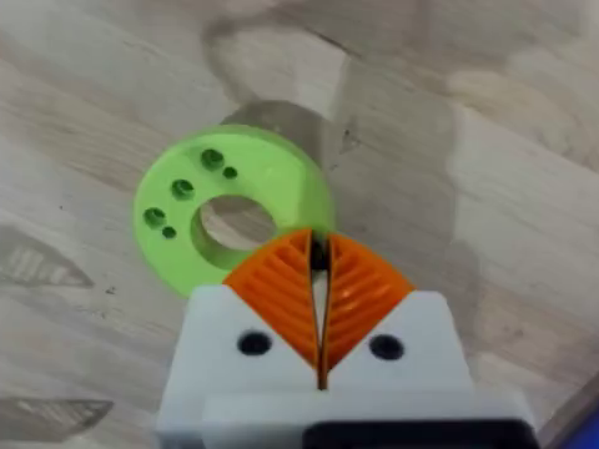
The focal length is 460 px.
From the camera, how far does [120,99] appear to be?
0.270 metres

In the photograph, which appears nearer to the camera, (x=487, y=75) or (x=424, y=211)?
(x=487, y=75)

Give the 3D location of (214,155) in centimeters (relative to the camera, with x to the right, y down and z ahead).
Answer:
(-3.6, -3.0, 19.5)

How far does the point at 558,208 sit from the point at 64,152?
1.013ft

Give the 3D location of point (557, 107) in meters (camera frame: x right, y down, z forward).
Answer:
(0.150, -0.068, 0.261)

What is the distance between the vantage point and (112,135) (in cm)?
27.8

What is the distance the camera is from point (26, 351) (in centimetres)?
33.9

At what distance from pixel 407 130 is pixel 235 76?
0.346 feet

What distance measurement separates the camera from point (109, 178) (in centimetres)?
28.8

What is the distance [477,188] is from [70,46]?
0.834 ft

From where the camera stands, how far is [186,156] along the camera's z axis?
7.54 inches

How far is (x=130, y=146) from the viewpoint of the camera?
0.280 m

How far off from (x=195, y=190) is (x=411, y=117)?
0.458 ft

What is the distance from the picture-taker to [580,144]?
268 millimetres

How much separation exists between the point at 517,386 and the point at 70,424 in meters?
0.342

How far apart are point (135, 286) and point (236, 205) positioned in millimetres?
95

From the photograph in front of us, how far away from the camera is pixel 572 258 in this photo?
294 mm

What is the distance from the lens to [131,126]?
27.6cm

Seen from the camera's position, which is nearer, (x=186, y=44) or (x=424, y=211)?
(x=186, y=44)

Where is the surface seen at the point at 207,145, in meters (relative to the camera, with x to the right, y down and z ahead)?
(-0.038, -0.033, 0.190)
